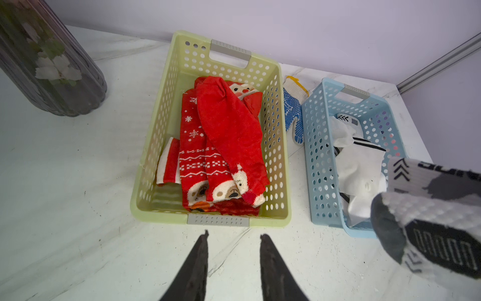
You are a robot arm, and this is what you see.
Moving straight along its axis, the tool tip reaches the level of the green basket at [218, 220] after 8.8 cm.
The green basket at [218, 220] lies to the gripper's left.
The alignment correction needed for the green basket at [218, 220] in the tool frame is 2.3 cm to the left and 8.2 cm down.
